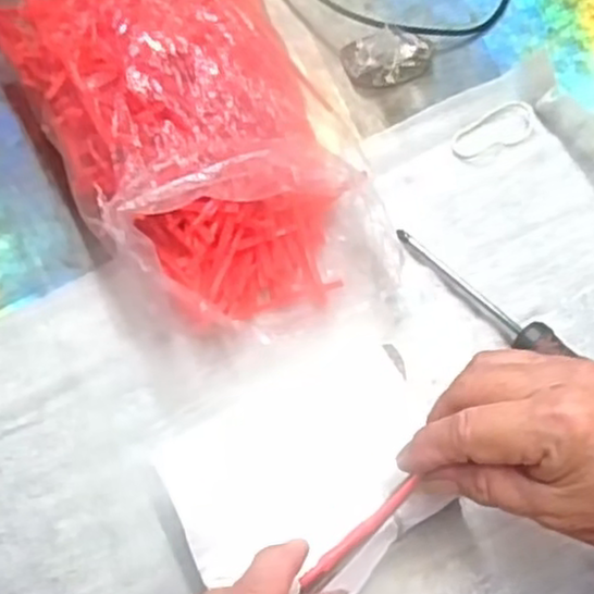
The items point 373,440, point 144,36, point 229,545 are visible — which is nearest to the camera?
point 229,545

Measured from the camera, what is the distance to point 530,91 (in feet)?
1.645

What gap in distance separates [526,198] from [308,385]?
0.176 metres

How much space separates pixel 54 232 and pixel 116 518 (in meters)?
0.187

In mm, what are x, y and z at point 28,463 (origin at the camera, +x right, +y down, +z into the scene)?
(-139, 89, 426)

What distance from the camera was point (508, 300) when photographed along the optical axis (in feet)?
1.442

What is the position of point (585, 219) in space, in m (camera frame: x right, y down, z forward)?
(0.170, -0.046, 0.459)

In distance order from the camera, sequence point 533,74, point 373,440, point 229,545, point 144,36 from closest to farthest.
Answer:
point 229,545 → point 373,440 → point 144,36 → point 533,74

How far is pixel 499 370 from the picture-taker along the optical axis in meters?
0.308

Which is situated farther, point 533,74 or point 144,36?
point 533,74

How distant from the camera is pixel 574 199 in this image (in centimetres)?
46.7

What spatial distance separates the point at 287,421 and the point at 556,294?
0.167 m

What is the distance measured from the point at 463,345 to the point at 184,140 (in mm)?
179

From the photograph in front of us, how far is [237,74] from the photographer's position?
45.1 centimetres

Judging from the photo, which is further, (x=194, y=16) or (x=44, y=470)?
(x=194, y=16)

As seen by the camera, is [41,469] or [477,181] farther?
[477,181]

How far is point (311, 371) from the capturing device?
1.408ft

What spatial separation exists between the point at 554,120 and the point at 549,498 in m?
0.295

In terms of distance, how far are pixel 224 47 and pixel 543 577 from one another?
1.061 feet

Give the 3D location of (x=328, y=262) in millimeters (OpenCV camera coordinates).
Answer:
(18, -18, 453)

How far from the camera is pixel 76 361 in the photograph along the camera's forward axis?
0.451m

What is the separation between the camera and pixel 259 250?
0.453 metres

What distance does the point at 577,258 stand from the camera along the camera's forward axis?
17.56 inches
